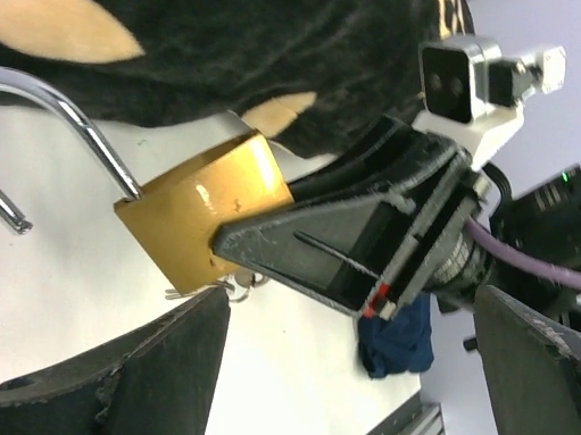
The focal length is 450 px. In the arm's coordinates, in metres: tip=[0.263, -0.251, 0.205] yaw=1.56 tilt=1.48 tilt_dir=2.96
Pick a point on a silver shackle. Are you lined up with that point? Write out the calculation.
Silver shackle: at (40, 91)
Spot straight below the gripper: (20, 361)
Error right in the picture ≈ -0.080 m, after correcting for the viewing angle (in raw pixels, the point is right of the landing spot)
Error up in the picture ≈ 0.060 m
Picture right, in the arm's axes = (cos(yaw), sin(yaw)) = (cos(1.56), sin(1.56)) = (0.011, 1.000)
Picture up, in the arm's axes = (-sin(yaw), cos(yaw)) = (-1.000, 0.011)
Move = error right * picture right + error up * picture up = -0.080 * (0.011, 1.000) + 0.060 * (-1.000, 0.011) = (-0.061, -0.079) m
Target = tip + move = (0.263, -0.251) + (-0.061, -0.079) = (0.202, -0.330) m
Length of the move = sqrt((-0.061)^2 + (-0.079)^2) = 0.100 m
Lined up (within 0.02 m)? 0.100 >= 0.02, so no
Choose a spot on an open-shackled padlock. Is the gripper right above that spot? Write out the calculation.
Open-shackled padlock: at (232, 182)
Spot straight below the gripper: (20, 361)
Error right in the picture ≈ -0.013 m, after correcting for the viewing angle (in raw pixels, the point is right of the landing spot)
Error up in the picture ≈ 0.056 m
Picture right, in the arm's axes = (cos(yaw), sin(yaw)) = (cos(1.56), sin(1.56)) = (0.011, 1.000)
Picture up, in the arm's axes = (-sin(yaw), cos(yaw)) = (-1.000, 0.011)
Move = error right * picture right + error up * picture up = -0.013 * (0.011, 1.000) + 0.056 * (-1.000, 0.011) = (-0.056, -0.012) m
Target = tip + move = (0.263, -0.251) + (-0.056, -0.012) = (0.207, -0.263) m
Length of the move = sqrt((-0.056)^2 + (-0.012)^2) = 0.057 m
Lined up (within 0.02 m)? 0.057 >= 0.02, so no
